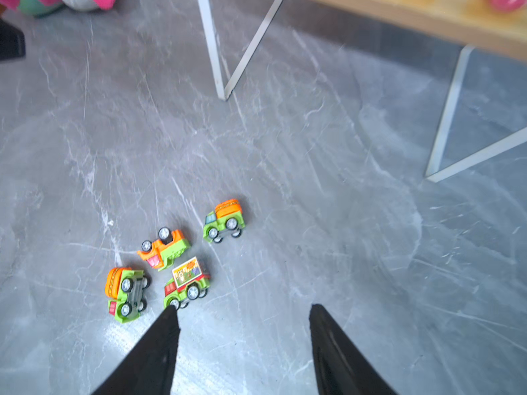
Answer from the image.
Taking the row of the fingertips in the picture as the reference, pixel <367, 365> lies below it.
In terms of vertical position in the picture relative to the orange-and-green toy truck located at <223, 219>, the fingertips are further down.
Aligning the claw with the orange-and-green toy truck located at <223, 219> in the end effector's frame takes 2.5 cm left and 5.3 cm down.
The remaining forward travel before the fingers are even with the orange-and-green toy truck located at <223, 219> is 14.9 cm.
